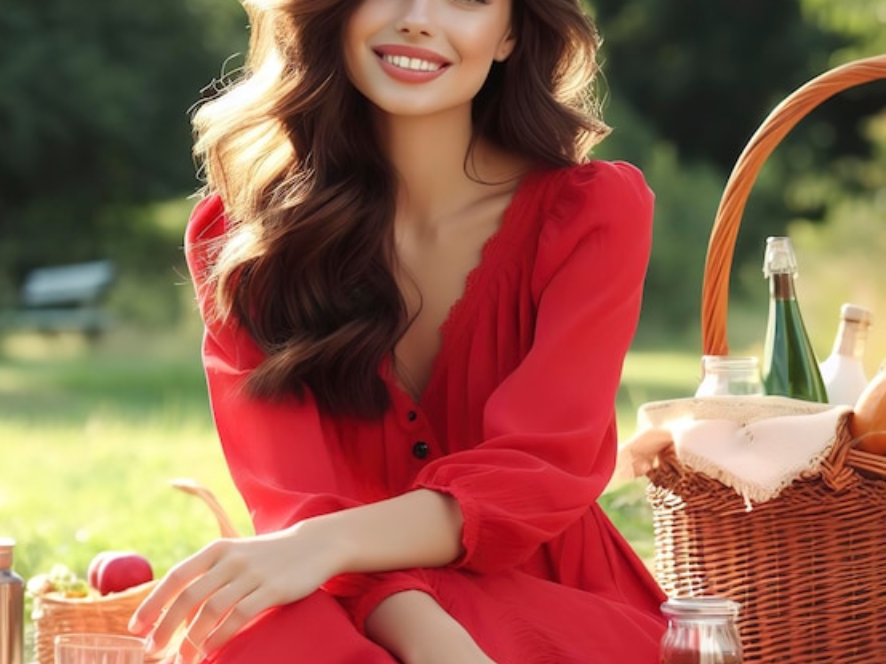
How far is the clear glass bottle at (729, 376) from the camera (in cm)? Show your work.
Endpoints: (696, 390), (763, 390)
Physical size ≈ 13.0 cm
Apparent size = 763 − 696 = 67 px
Focal length ≈ 1820 px
Distance from the camera = focal length × physical size / apparent size = 1820 × 13.0 / 67 = 353.1 cm
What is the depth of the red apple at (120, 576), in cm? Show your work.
Endpoints: (87, 578), (150, 564)
Physical size ≈ 13.7 cm
Apparent size = √((150 − 87)² + (578 − 564)²) = 65 px
Distance from the camera = focal length × physical size / apparent size = 1820 × 13.7 / 65 = 383.6 cm
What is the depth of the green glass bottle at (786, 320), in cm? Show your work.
Endpoints: (770, 236), (809, 401)
Physical size ≈ 34.4 cm
Apparent size = √((809 − 770)² + (401 − 236)²) = 170 px
Distance from the camera = focal length × physical size / apparent size = 1820 × 34.4 / 170 = 368.3 cm
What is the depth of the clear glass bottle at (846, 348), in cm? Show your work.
Endpoints: (849, 303), (842, 405)
Physical size ≈ 20.5 cm
Apparent size = √((849 − 842)² + (405 − 303)²) = 102 px
Distance from the camera = focal length × physical size / apparent size = 1820 × 20.5 / 102 = 365.8 cm
